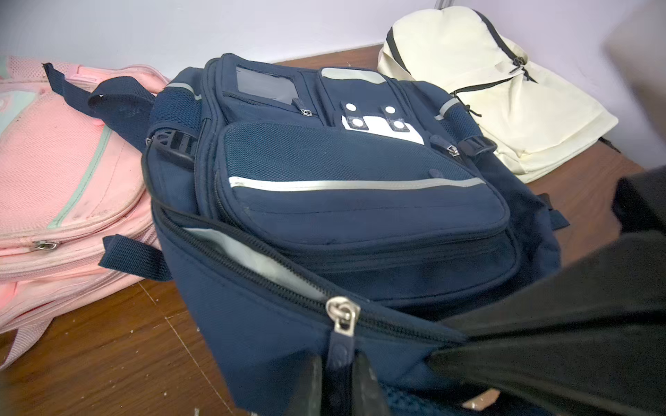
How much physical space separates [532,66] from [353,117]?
42.3cm

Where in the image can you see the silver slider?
(342, 312)

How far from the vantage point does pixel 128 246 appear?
0.18m

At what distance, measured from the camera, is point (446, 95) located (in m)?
0.32

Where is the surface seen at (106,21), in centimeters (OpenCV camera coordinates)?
(-34.5, -27.4, 35.6)

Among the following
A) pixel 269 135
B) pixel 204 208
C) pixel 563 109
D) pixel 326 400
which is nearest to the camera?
pixel 326 400

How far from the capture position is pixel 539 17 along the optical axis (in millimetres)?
443

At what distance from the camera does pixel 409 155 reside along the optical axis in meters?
0.21

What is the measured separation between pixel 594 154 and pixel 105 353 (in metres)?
0.67

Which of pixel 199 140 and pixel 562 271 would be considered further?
pixel 199 140

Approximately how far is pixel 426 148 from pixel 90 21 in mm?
515

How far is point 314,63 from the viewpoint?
0.50 metres

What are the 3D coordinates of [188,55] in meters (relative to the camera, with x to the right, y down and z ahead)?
(-0.267, -0.273, 0.434)

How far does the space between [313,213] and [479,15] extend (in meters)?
0.59

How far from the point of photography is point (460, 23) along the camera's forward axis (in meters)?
0.46

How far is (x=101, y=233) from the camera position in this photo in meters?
0.20

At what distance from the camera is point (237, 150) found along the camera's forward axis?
0.16 meters

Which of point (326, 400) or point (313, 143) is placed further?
point (313, 143)
